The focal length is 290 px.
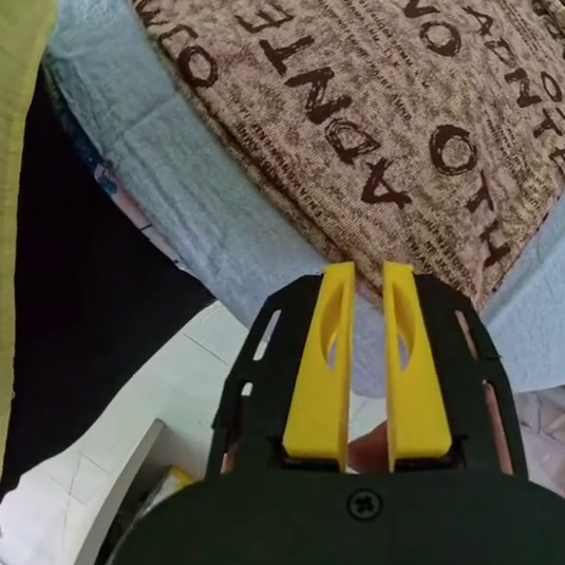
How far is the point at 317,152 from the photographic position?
17.2 cm

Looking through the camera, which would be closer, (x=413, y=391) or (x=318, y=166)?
(x=413, y=391)

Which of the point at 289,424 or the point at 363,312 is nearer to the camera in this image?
the point at 289,424

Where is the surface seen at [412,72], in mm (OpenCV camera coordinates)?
(82, -151, 161)

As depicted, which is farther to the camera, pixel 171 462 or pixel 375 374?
pixel 171 462

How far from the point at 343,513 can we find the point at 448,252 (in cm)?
16.8

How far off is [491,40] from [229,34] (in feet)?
0.70

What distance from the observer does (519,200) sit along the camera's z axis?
168 millimetres

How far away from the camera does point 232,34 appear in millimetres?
161

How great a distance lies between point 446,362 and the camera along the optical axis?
0.221ft

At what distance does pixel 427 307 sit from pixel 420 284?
0.039 ft

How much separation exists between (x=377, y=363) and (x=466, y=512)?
165mm

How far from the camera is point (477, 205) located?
0.534 ft

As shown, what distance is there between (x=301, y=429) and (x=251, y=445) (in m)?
0.01

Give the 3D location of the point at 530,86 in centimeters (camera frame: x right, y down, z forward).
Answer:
(19.9, -17.6, 15.3)

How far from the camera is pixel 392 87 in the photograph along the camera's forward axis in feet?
0.54

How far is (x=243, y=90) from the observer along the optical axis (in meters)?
0.17

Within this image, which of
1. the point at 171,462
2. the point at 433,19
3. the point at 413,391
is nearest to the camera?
the point at 413,391

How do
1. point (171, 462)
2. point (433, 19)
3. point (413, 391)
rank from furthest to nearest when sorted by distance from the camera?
point (171, 462) → point (433, 19) → point (413, 391)

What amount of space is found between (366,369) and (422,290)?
12.3 centimetres

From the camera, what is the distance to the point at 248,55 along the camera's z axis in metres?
0.16

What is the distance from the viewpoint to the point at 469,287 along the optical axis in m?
0.16

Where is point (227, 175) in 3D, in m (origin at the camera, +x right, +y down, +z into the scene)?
(-0.037, -0.066, 0.181)
